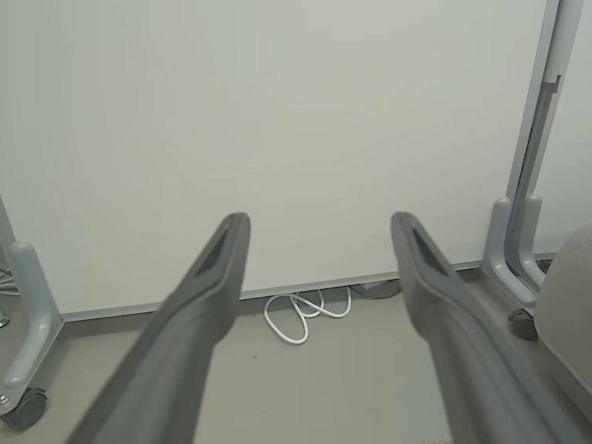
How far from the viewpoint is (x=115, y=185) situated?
2.231 feet

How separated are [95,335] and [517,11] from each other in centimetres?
104.0

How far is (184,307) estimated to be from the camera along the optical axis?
0.080 m

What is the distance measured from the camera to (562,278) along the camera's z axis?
0.552 meters

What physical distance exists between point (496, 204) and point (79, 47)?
0.827 meters

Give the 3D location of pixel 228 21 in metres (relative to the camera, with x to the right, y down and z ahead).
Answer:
(-0.103, -0.310, 0.574)

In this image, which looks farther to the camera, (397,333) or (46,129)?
(397,333)

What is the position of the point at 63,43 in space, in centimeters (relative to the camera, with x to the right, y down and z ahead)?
(-34.2, -26.4, 56.7)

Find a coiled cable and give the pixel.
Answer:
(302,313)

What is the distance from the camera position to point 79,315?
79.8 centimetres

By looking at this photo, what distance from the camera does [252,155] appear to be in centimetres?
68.1

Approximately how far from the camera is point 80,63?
582 millimetres

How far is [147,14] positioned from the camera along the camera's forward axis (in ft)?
1.836

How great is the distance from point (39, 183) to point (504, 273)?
3.067 ft

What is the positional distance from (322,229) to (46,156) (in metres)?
0.495

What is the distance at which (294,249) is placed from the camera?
0.787 m

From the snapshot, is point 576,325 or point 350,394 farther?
point 350,394

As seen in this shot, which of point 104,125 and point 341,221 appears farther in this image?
point 341,221

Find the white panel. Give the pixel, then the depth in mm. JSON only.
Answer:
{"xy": [263, 101], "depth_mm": 637}
